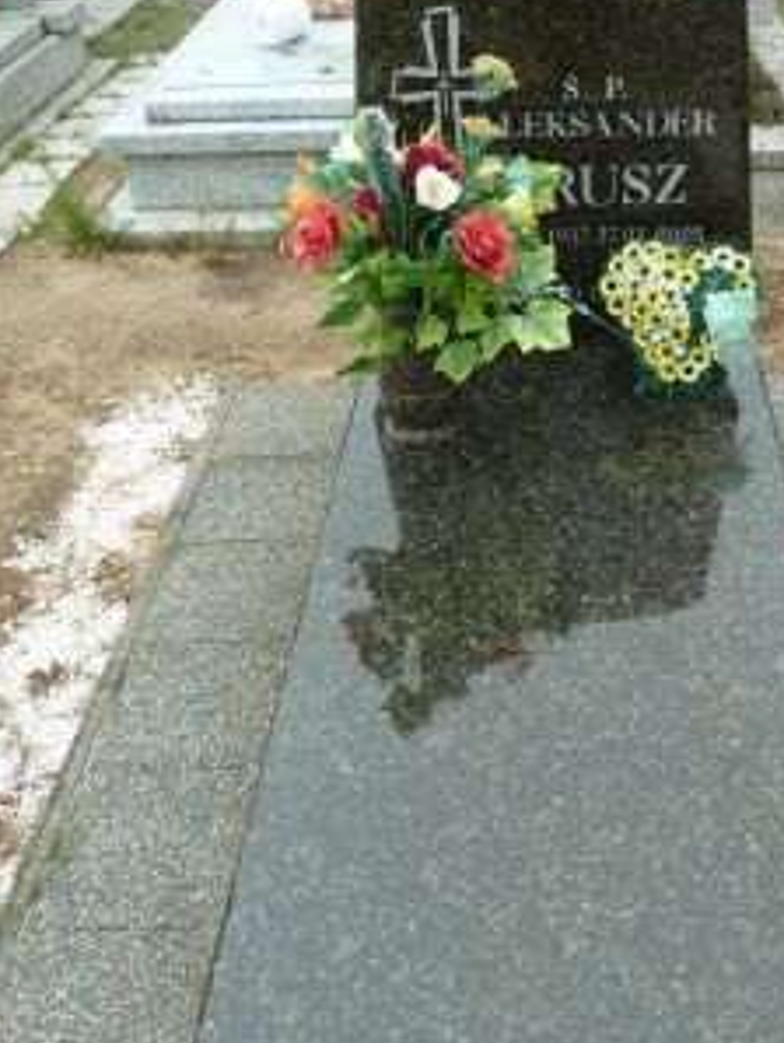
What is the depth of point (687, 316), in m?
2.218
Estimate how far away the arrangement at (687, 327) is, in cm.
228.3
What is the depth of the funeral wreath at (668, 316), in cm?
228.3
